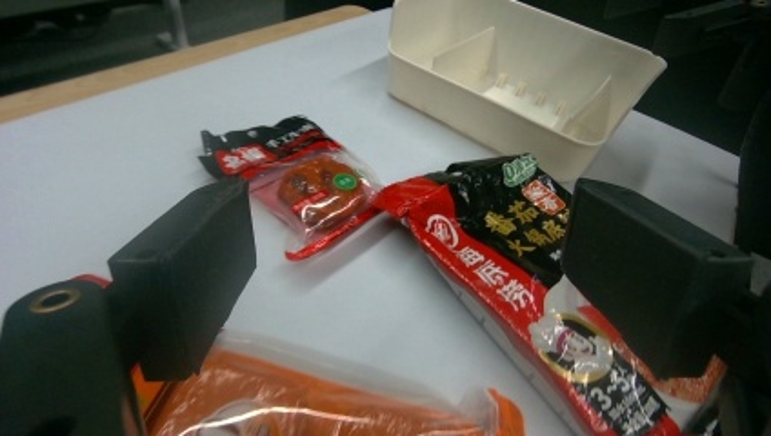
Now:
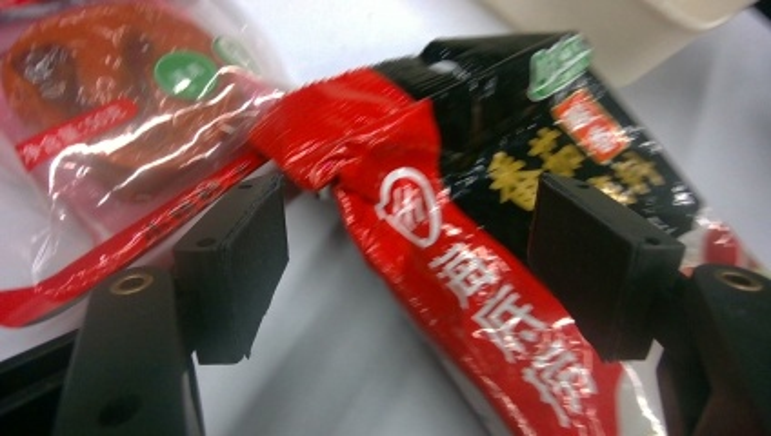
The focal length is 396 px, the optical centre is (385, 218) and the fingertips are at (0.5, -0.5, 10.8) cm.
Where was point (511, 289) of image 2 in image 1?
[491, 261]
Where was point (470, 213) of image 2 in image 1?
[472, 235]
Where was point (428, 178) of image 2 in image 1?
[449, 220]
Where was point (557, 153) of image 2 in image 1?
[524, 211]
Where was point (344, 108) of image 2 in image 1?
[408, 190]
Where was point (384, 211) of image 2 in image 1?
[430, 231]
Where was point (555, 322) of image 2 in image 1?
[513, 272]
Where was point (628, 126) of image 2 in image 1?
[567, 196]
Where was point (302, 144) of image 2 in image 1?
[392, 202]
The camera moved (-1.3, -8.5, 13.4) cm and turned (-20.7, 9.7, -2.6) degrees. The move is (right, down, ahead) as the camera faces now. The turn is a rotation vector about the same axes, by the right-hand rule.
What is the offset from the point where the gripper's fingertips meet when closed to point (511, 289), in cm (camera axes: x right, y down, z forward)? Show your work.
Same point in image 1: (491, 261)
Lens distortion: small
Corrected for the turn = (491, 261) rotated by (20.7, -9.7, 2.6) degrees = (424, 119)
Disparity in y = 119 - 289 = -170 px
Pixels from centre = 119 - 218 = -99 px
Depth = (focal length · move down - pixels from centre · move ahead) / disparity = (396 · (-8.5) - (-99) · 13.4) / (-170) = (-3366 - (-1326.6)) / (-170) = -2039.4 / (-170) = 12.0 cm
Right of the camera = (x - centre x) · depth / focal length = (511 - 385) · 12.0 / 396 = 3.8 cm
Down from the camera = (y - centre y) · depth / focal length = (289 - 218) · 12.0 / 396 = 2.2 cm
Offset = (right, down, depth) - fingertips = (3.8, 2.2, 12.0) - (0.5, -0.5, 10.8) = (3.3, 2.7, 1.2) cm
Would the fingertips close on that exact spot? no
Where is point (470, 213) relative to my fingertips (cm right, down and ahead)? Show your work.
Same point in image 1: (472, 235)
Lens distortion: small
Corrected for the turn = (472, 235) rotated by (20.7, -9.7, 2.6) degrees = (408, 91)
Disparity in y = 91 - 213 = -122 px
Pixels from centre = 91 - 218 = -127 px
Depth = (focal length · move down - pixels from centre · move ahead) / disparity = (396 · (-8.5) - (-127) · 13.4) / (-122) = (-3366 - (-1701.8)) / (-122) = -1664.2 / (-122) = 13.6 cm
Right of the camera = (x - centre x) · depth / focal length = (470 - 385) · 13.6 / 396 = 2.9 cm
Down from the camera = (y - centre y) · depth / focal length = (213 - 218) · 13.6 / 396 = -0.2 cm
Offset = (right, down, depth) - fingertips = (2.9, -0.2, 13.6) - (0.5, -0.5, 10.8) = (2.4, 0.3, 2.8) cm
Would the fingertips close on that exact spot? no
